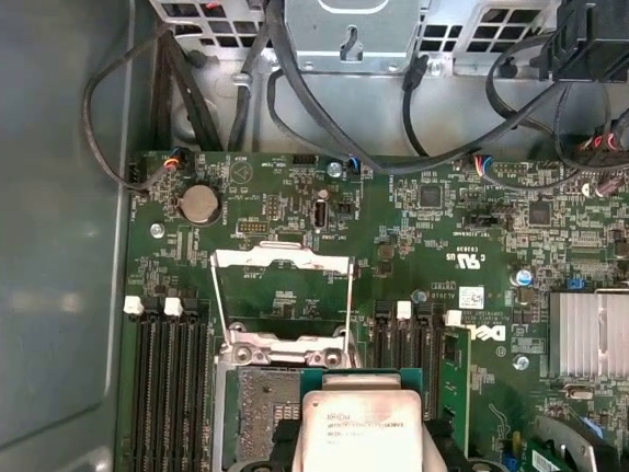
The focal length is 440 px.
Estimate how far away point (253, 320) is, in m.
0.23
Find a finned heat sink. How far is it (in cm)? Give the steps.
Location: (597, 334)
Opposite edges: (598, 294), (598, 376)
Size in pixels = 376 - 294 = 82 px
Physical size ≈ 4.1 cm
Depth = focal length · physical size / size in pixels = 440 · 4.1 / 82 = 22.0 cm
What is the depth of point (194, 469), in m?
0.23
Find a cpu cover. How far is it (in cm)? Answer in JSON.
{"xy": [283, 255], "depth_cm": 23.0}
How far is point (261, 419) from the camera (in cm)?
22.3
